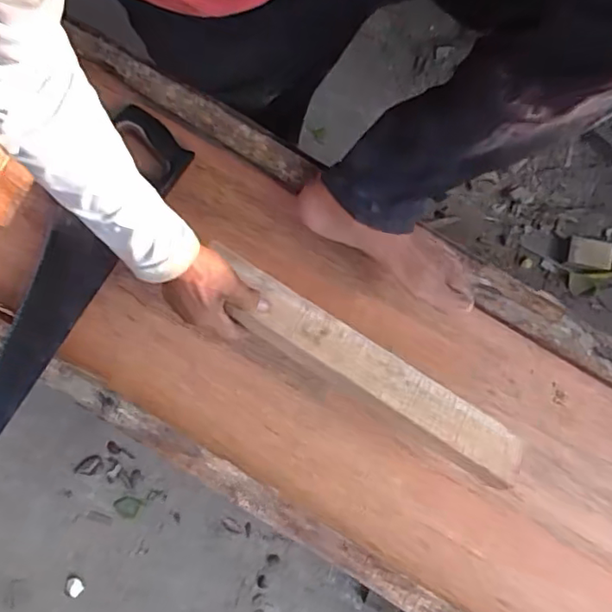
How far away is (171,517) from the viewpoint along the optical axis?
1166 mm

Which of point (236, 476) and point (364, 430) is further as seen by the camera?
point (364, 430)

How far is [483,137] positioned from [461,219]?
0.79 meters

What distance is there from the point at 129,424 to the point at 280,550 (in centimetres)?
62.2

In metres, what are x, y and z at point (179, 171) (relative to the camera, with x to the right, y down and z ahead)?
(-0.170, -0.180, 0.769)

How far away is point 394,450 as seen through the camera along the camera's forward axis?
2.478 feet

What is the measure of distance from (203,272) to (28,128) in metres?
0.21

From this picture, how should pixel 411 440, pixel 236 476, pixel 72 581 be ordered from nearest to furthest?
pixel 236 476 < pixel 411 440 < pixel 72 581

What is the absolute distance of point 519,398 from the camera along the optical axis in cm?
79.4

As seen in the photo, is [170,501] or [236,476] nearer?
[236,476]

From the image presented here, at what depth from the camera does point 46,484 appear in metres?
1.18

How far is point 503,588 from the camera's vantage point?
2.546ft

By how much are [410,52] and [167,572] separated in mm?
1194

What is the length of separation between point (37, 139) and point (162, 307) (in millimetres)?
318

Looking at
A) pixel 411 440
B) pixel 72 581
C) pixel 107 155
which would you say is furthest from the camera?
pixel 72 581

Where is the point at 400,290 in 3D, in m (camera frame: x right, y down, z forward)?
(0.121, -0.021, 0.769)

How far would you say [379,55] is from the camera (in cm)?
129.3

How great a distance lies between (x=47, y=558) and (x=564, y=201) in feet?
4.28

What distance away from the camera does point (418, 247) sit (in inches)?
27.43

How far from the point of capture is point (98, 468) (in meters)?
1.17

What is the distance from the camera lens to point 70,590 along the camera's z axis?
1132 mm

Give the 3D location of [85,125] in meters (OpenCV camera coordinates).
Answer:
(-0.190, -0.155, 0.488)

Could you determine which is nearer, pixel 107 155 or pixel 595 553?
pixel 107 155
